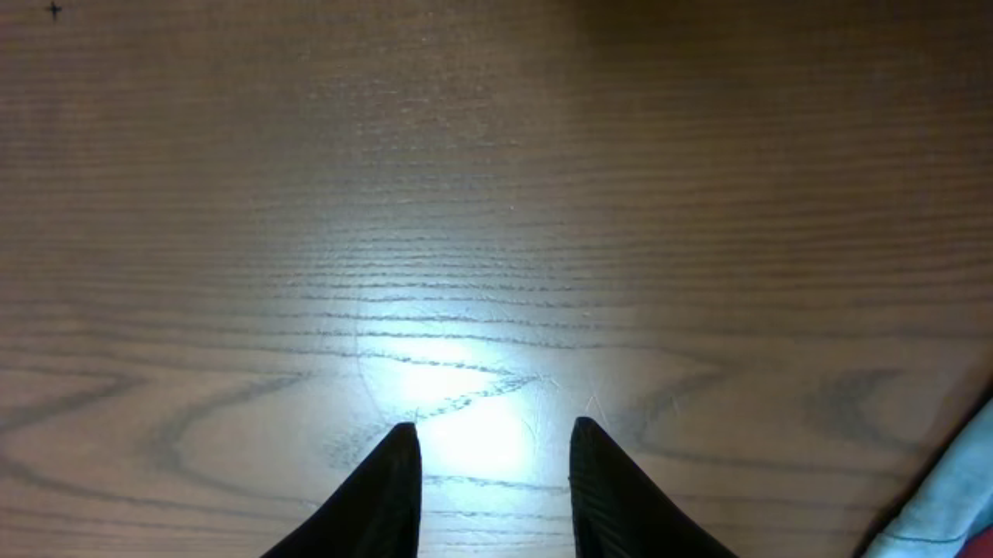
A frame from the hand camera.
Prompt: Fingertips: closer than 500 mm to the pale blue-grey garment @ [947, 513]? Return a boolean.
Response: true

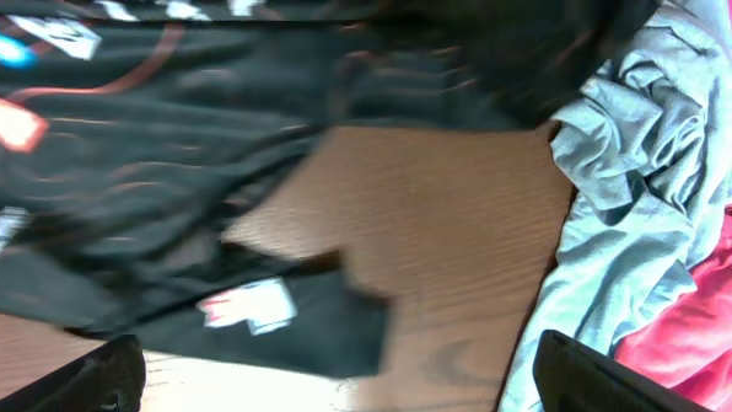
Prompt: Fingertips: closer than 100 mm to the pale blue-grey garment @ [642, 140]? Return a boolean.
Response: false

